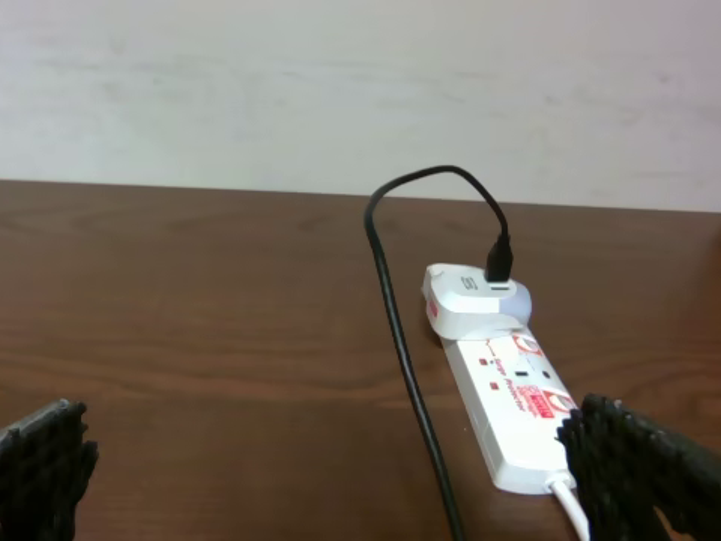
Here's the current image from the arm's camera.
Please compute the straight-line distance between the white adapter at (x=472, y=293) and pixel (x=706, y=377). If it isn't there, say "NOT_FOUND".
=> About 7.8 inches, straight-line.
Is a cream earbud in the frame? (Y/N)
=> N.
